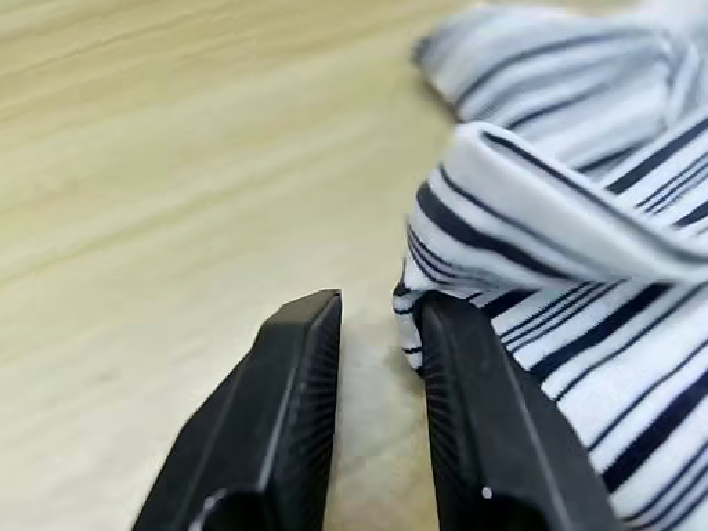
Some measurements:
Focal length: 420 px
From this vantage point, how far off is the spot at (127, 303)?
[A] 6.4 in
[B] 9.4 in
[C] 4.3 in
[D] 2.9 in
C

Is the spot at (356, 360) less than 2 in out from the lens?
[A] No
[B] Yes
A

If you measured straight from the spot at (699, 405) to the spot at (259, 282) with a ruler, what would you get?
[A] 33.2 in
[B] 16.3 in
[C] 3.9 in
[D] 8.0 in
C

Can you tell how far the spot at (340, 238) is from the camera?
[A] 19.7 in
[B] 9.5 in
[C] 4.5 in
C

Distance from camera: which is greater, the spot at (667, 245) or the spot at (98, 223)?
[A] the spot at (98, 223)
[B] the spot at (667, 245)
A

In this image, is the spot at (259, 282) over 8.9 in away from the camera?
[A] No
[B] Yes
A

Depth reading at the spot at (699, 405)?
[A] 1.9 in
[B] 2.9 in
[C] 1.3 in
B

